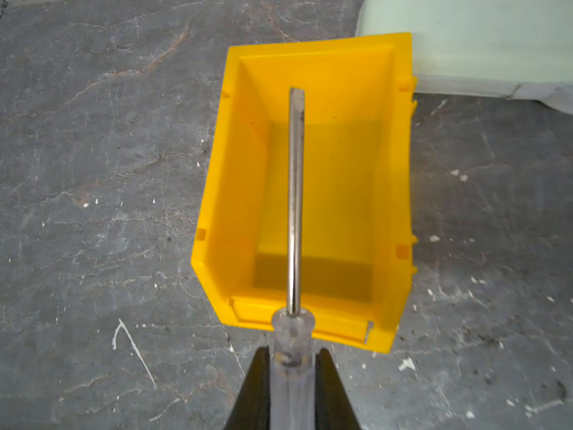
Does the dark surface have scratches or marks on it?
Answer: Yes, it does.
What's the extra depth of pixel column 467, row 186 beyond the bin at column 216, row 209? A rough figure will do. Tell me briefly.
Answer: Roughly 3 cm.
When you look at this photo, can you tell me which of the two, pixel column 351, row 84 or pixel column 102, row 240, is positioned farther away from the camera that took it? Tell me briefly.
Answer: pixel column 102, row 240
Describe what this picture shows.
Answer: A gripper holds a screwdriver with a clear handle over an empty yellow plastic bin on a scuffed dark grey surface, with a pale object at the top right.
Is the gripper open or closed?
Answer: The gripper is closed around a clear handle.
